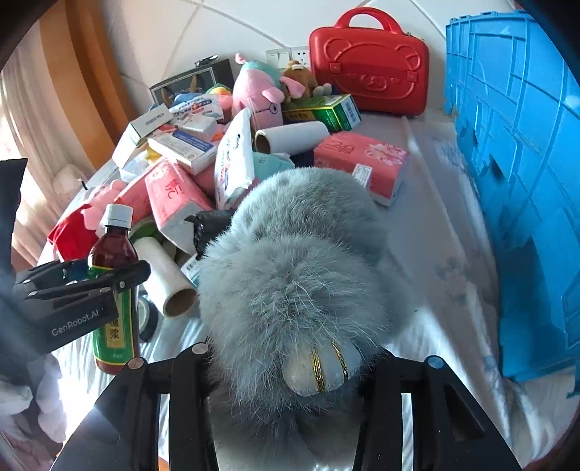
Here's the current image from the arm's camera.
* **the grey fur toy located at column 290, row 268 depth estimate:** 65 mm
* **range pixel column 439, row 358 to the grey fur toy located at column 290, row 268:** 71 mm
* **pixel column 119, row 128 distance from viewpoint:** 672 mm
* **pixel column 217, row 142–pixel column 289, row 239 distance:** 282 mm
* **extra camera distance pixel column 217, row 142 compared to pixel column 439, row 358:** 226 mm
